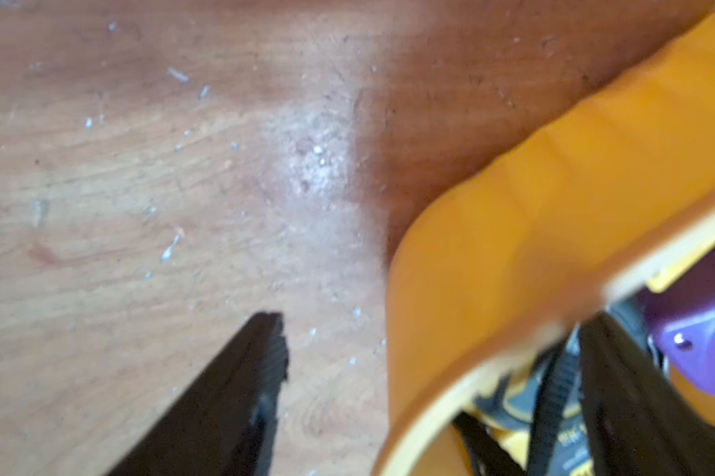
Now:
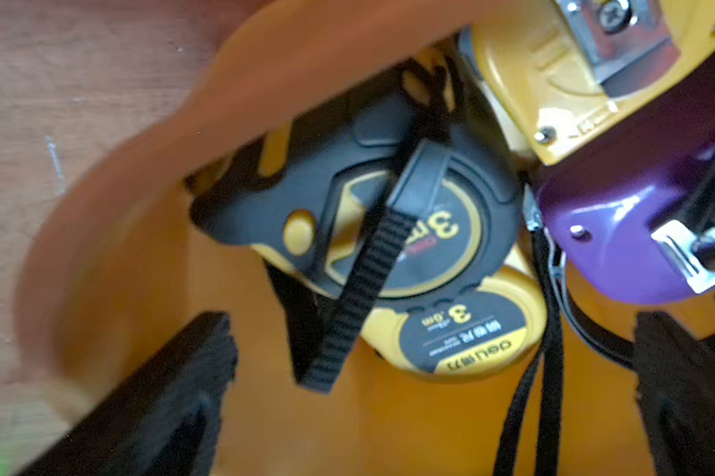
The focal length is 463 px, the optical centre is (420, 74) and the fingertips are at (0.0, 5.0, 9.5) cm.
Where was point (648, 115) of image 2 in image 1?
out of view
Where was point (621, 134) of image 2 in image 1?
[705, 261]
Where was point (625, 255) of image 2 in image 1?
out of view
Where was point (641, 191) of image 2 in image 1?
out of view
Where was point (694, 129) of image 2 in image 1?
out of view
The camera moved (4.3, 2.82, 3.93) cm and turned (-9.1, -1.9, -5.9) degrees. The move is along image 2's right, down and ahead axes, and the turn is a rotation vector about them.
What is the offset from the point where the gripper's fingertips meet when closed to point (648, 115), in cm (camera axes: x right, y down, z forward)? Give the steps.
Same point in image 1: out of view, so can't triangulate
Depth by eye ≈ 11.9 cm
Right of the camera = (x − centre x) × depth / focal length = (648 − 420) × 11.9 / 463 = 5.9 cm
Down from the camera = (y − centre y) × depth / focal length = (115 − 74) × 11.9 / 463 = 1.1 cm
Offset = (right, down, depth) − fingertips = (5.9, 1.1, 11.9) − (0.0, 5.0, 9.5) = (5.9, -3.9, 2.4) cm
Between the fingers? no
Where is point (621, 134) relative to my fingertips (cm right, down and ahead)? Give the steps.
Same point in image 1: (705, 261)
Lens distortion: small, but non-square pixels can throw off triangulation
Depth by eye ≈ 12.0 cm
Right of the camera = (x − centre x) × depth / focal length = (621 − 420) × 12.0 / 463 = 5.2 cm
Down from the camera = (y − centre y) × depth / focal length = (134 − 74) × 12.0 / 463 = 1.6 cm
Offset = (right, down, depth) − fingertips = (5.2, 1.6, 12.0) − (0.0, 5.0, 9.5) = (5.2, -3.4, 2.5) cm
Between the fingers? no
